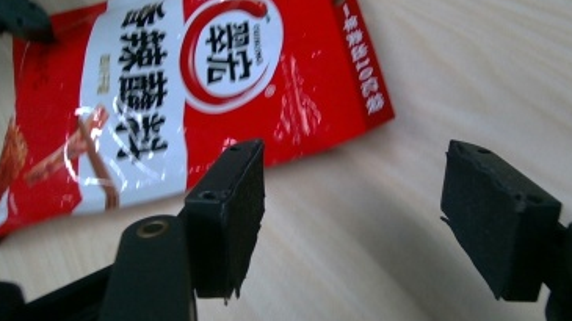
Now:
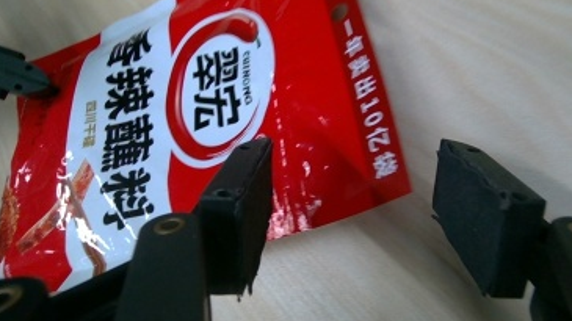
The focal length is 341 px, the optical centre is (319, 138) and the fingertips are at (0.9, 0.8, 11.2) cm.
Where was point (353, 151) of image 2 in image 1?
[350, 98]
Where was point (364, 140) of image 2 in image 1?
[359, 89]
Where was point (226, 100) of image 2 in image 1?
[238, 61]
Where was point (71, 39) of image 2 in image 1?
[75, 5]
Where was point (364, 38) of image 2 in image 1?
[358, 17]
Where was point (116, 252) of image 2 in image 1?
[129, 185]
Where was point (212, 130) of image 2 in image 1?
[225, 85]
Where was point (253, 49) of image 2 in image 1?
[262, 23]
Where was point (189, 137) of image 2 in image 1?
[202, 89]
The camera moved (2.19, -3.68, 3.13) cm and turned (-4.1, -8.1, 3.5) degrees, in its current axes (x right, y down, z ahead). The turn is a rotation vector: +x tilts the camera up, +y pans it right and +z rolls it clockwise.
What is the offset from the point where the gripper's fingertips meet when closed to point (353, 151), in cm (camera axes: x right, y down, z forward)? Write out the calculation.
Match in image 1: (350, 98)
Lens distortion: small
Corrected for the turn = (350, 98) rotated by (4.1, 8.1, -3.5) degrees = (397, 68)
Disparity in y = 68 − 151 = -83 px
Pixels from centre = 68 − 138 = -70 px
Depth = (focal length × move down − pixels from centre × move ahead) ÷ disparity = (341 × (-3.68) − (-70) × 3.13) ÷ (-83) = (-1254.88 − (-219.1)) ÷ (-83) = -1035.78 ÷ (-83) = 12.5 cm
Right of the camera = (x − centre x) × depth ÷ focal length = (353 − 319) × 12.5 ÷ 341 = 1.2 cm
Down from the camera = (y − centre y) × depth ÷ focal length = (151 − 138) × 12.5 ÷ 341 = 0.5 cm
Offset = (right, down, depth) − fingertips = (1.2, 0.5, 12.5) − (0.9, 0.8, 11.2) = (0.3, -0.3, 1.3) cm
Would the fingertips close on that exact spot? maybe
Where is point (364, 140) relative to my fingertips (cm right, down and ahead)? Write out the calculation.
Match in image 1: (359, 89)
Lens distortion: small
Corrected for the turn = (359, 89) rotated by (4.1, 8.1, -3.5) degrees = (406, 58)
Disparity in y = 58 − 140 = -82 px
Pixels from centre = 58 − 138 = -80 px
Depth = (focal length × move down − pixels from centre × move ahead) ÷ disparity = (341 × (-3.68) − (-80) × 3.13) ÷ (-82) = (-1254.88 − (-250.4)) ÷ (-82) = -1004.48 ÷ (-82) = 12.2 cm
Right of the camera = (x − centre x) × depth ÷ focal length = (364 − 319) × 12.2 ÷ 341 = 1.6 cm
Down from the camera = (y − centre y) × depth ÷ focal length = (140 − 138) × 12.2 ÷ 341 = 0.1 cm
Offset = (right, down, depth) − fingertips = (1.6, 0.1, 12.2) − (0.9, 0.8, 11.2) = (0.7, -0.7, 1.0) cm
Would the fingertips close on that exact spot? maybe
